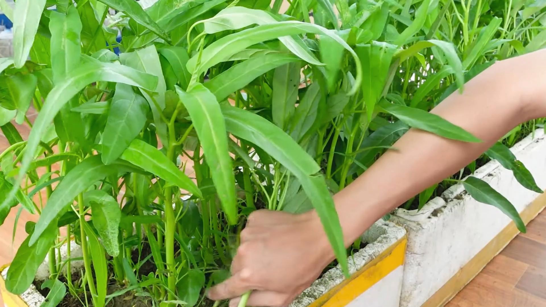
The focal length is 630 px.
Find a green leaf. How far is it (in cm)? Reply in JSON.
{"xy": [260, 36], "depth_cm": 59.8}
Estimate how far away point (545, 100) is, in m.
0.73
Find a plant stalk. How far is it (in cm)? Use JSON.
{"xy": [85, 247], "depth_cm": 77.0}
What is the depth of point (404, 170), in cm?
74.3
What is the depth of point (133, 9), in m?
0.63
